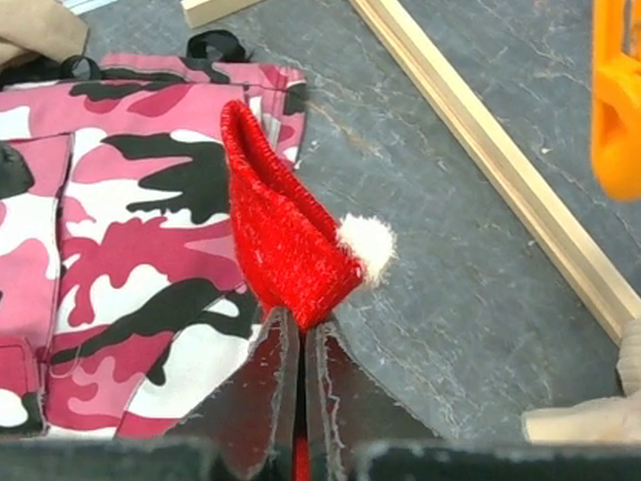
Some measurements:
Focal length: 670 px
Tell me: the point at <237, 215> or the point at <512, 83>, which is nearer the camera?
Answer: The point at <237, 215>
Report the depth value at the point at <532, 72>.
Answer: 54 cm
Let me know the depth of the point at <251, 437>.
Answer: 8 cm
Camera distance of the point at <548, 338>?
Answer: 44 cm
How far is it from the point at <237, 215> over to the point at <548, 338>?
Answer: 33 cm
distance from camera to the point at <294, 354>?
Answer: 11 cm
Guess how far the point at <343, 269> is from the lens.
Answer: 13 cm
